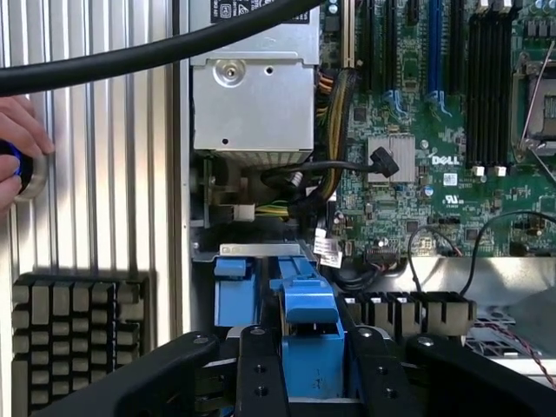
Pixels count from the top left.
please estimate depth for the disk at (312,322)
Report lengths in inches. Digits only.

4.6

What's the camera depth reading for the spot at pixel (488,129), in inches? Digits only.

12.8

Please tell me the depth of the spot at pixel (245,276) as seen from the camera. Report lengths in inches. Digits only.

7.7

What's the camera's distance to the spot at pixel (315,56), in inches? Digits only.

6.9

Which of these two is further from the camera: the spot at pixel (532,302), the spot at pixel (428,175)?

spot at pixel (428,175)

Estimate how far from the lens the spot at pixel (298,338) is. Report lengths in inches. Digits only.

4.4

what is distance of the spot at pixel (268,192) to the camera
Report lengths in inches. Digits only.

12.8

